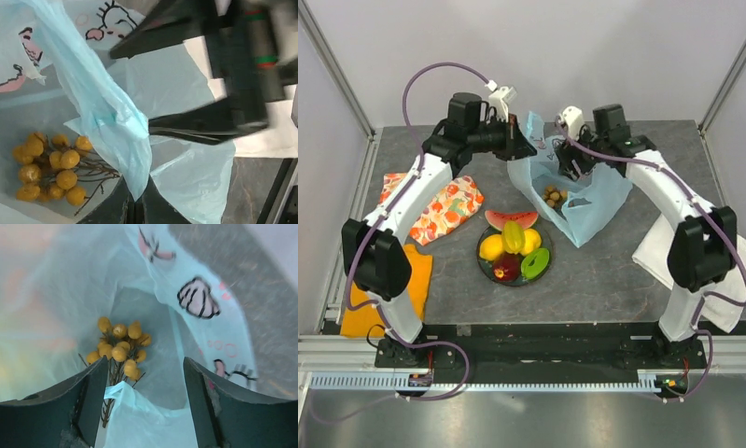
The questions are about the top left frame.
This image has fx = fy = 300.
Q: Work out how far the bag at pixel (x=54, y=172) is from the camera's viewpoint.
A: The bag at pixel (x=54, y=172) sits about 0.368 m away.
Q: Tell me the distance between the camera and the point at (x=4, y=149).
A: The camera is 0.374 m from the point at (x=4, y=149).
Q: depth of the point at (x=275, y=141)
A: That's 0.632 m.
Q: Taking 0.3 m as the threshold, is the point at (x=29, y=154) beyond it from the camera? True or false?
A: True.
Q: Estimate the distance from the camera to the point at (x=25, y=175).
A: Close to 0.347 m.
